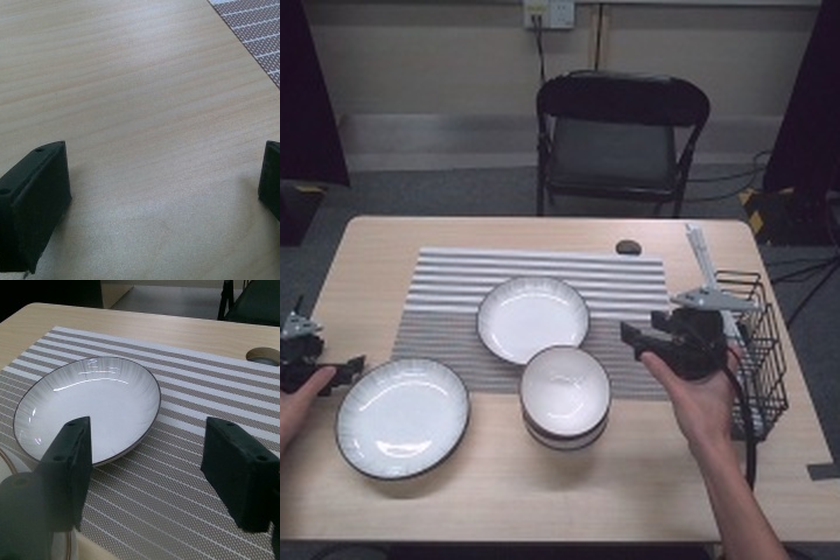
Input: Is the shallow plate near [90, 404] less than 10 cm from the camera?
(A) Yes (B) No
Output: B
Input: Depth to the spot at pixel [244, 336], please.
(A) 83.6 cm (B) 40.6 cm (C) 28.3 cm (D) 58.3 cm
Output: B
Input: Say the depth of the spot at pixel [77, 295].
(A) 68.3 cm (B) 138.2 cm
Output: B
